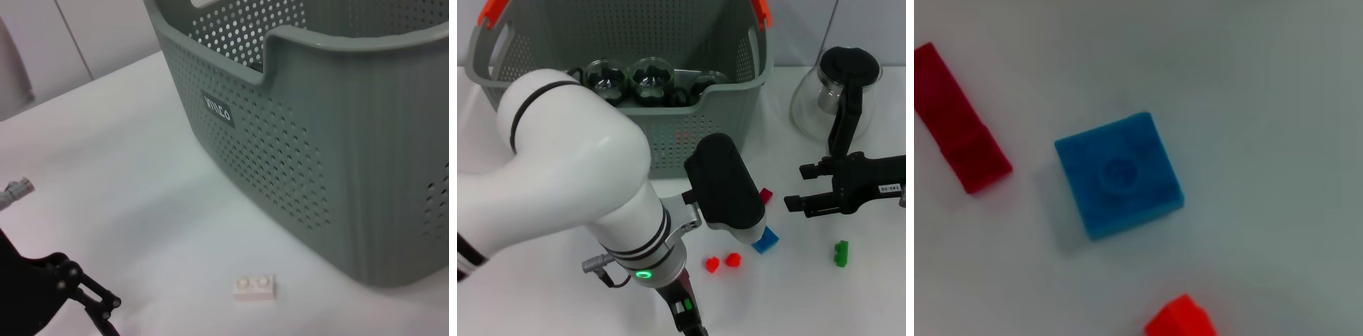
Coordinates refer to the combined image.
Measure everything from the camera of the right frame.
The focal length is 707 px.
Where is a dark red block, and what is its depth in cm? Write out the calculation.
Position in the image: (950, 116)
Edge pixels: (929, 131), (971, 105)
Span in the image = sqrt((971 - 929)^2 + (131 - 105)^2) = 49 px
Physical span ≈ 1.5 cm
Depth = focal length * physical span / span in the image = 707 * 1.5 / 49 = 21.6 cm
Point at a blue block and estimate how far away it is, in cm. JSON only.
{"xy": [1119, 173], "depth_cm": 22.2}
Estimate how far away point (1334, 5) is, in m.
0.254
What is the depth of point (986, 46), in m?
0.243
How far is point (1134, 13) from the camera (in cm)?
24.9
